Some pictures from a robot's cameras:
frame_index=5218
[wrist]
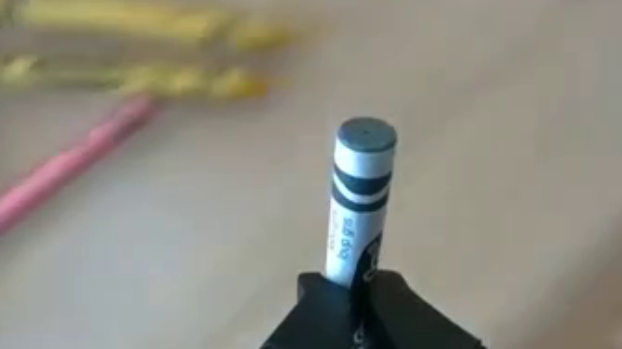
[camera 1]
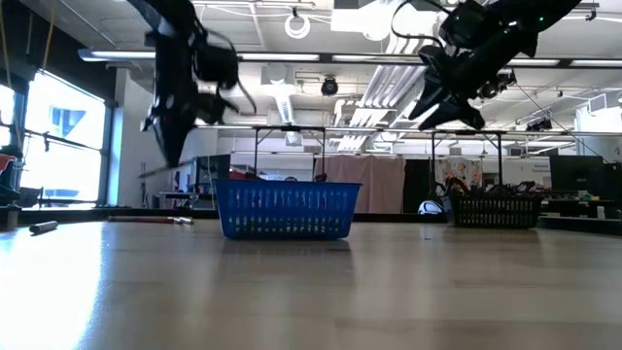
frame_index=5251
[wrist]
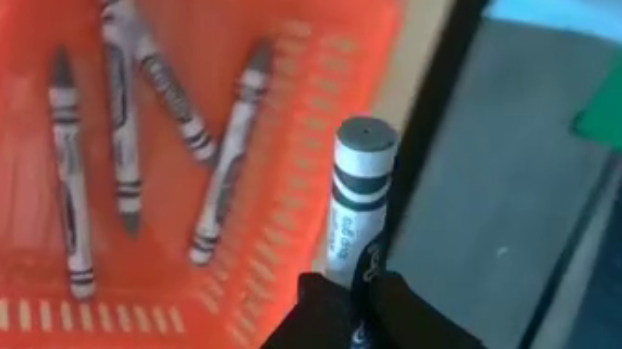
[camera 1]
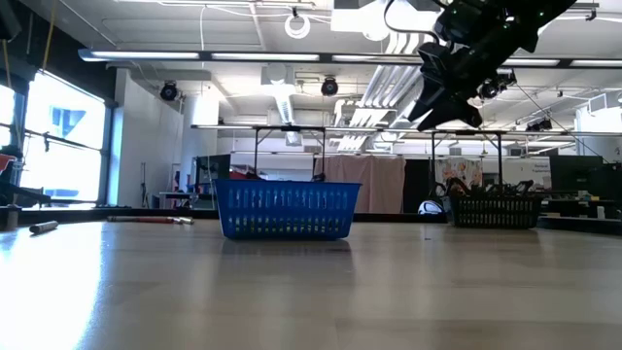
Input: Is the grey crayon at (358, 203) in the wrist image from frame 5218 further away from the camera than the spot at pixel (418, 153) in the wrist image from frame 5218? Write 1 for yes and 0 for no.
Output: 0
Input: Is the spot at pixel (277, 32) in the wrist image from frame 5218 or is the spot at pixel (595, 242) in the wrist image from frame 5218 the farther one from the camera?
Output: The spot at pixel (595, 242) in the wrist image from frame 5218
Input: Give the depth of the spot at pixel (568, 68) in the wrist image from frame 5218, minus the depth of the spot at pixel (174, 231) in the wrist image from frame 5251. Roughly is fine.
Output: -4cm
